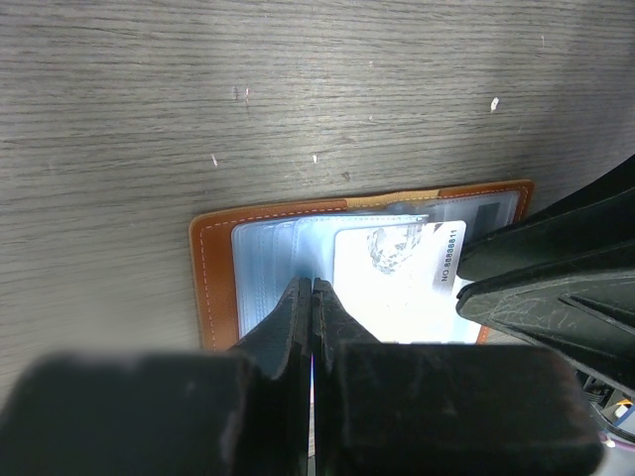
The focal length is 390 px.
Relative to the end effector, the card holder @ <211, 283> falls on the left.
